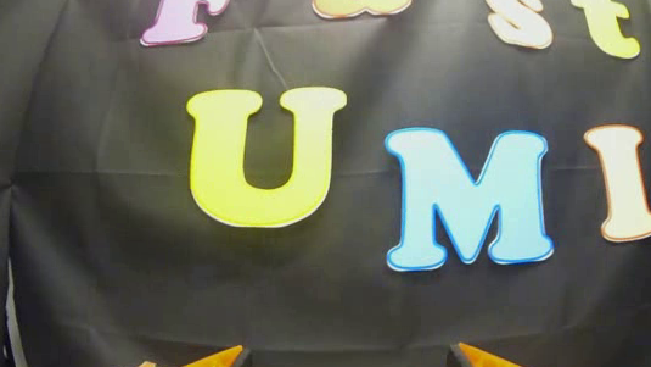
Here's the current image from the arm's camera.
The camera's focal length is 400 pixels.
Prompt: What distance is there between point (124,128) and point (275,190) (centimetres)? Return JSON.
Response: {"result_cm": 36.6}

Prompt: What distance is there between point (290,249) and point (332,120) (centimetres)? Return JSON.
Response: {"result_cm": 28.8}

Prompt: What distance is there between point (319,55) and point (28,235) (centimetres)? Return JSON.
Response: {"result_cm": 78.6}

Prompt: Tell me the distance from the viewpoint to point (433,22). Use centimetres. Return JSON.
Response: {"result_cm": 82.3}

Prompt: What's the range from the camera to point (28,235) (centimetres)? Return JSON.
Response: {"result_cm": 70.0}

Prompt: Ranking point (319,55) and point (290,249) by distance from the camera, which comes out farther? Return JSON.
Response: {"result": "point (319,55)"}

